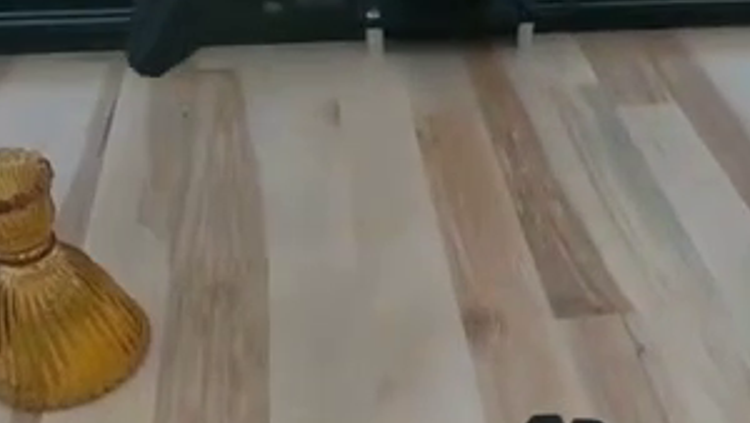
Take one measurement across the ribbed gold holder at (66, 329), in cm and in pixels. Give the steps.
Actual size ≈ 9.9 cm
Edges: (14, 152), (77, 404)
Size in pixels = √((77 − 14)² + (404 − 152)²) = 260 px
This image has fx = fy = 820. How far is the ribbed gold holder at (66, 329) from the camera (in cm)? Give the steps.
Distance = focal length × actual size ÷ size in pixels = 820 × 9.9 ÷ 260 = 31.2 cm
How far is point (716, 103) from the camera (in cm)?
53.0
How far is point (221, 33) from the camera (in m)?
0.540
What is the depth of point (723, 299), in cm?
39.5
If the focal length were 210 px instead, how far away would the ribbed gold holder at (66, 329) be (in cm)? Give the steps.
Distance = focal length × actual size ÷ size in pixels = 210 × 9.9 ÷ 260 = 8.0 cm
